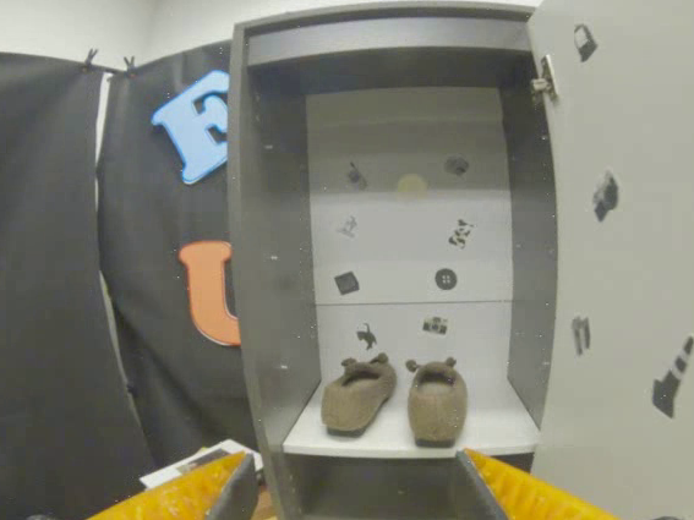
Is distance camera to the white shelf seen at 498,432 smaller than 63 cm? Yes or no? yes
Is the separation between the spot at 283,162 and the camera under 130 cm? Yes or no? yes
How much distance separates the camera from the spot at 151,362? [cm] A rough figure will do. 97 cm
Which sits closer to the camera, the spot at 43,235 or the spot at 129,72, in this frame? the spot at 43,235
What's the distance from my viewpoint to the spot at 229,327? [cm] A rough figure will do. 92 cm
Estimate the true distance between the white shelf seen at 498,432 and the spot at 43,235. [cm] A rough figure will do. 111 cm
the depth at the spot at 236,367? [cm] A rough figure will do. 92 cm
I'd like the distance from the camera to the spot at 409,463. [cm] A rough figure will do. 66 cm
